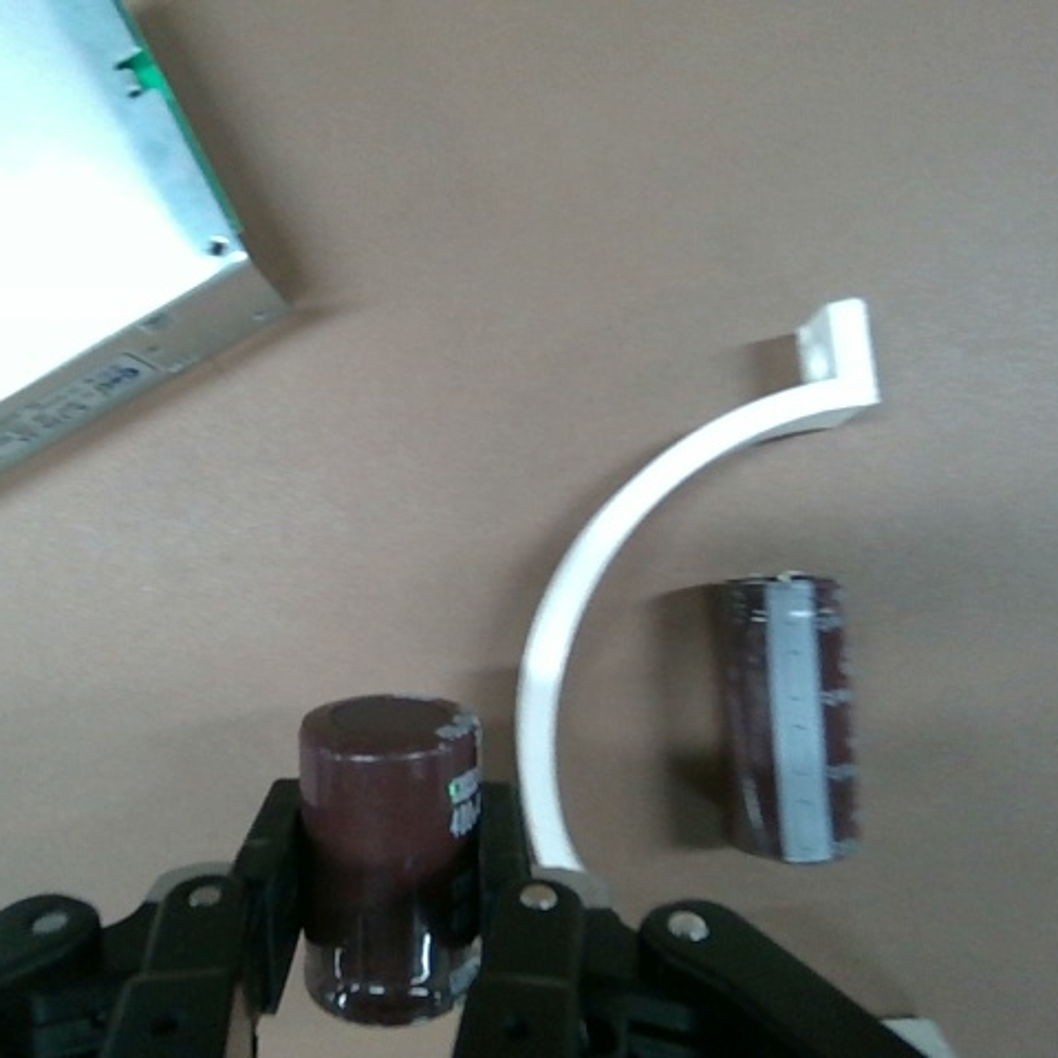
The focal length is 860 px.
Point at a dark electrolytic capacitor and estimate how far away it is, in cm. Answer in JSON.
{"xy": [794, 814], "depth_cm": 18.4}
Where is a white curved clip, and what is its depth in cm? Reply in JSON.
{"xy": [838, 386], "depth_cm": 18.9}
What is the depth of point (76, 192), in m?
0.19
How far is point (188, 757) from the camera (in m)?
0.22
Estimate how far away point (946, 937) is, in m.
0.21
